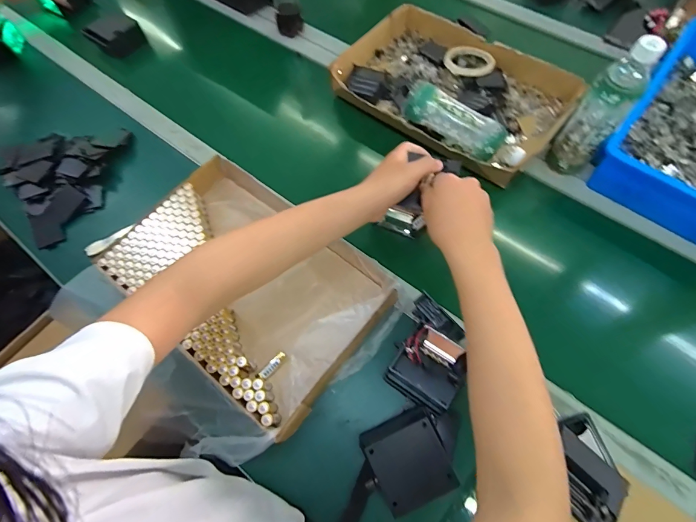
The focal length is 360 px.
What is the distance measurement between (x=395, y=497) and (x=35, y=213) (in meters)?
0.733

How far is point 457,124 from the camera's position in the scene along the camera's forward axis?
23.78 inches

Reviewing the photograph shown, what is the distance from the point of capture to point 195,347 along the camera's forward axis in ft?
1.568

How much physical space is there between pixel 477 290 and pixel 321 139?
0.904 metres

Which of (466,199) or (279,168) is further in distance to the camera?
(279,168)

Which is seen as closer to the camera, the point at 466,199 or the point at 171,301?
the point at 171,301

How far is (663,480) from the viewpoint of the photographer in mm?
447

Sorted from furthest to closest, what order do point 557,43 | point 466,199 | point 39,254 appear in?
point 557,43
point 39,254
point 466,199

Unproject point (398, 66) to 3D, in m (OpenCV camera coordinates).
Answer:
(0.106, -0.411, 0.759)

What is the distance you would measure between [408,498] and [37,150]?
84.4 centimetres

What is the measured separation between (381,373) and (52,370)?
1.170 ft

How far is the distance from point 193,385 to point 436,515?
339 millimetres

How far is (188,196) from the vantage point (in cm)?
58.1

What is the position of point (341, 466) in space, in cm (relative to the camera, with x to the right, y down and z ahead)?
(-0.9, 25.8, 45.1)

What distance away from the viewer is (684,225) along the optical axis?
21.74 inches

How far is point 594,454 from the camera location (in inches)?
16.45

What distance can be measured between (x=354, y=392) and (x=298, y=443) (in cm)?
9.8

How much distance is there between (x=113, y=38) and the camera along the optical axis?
2.628 ft

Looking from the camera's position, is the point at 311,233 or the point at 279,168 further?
the point at 279,168

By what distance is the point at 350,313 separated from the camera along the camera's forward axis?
537 millimetres

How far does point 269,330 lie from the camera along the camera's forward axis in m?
0.529

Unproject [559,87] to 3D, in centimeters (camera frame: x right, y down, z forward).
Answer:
(41.0, -33.5, 69.7)

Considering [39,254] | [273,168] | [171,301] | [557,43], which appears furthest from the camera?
[273,168]
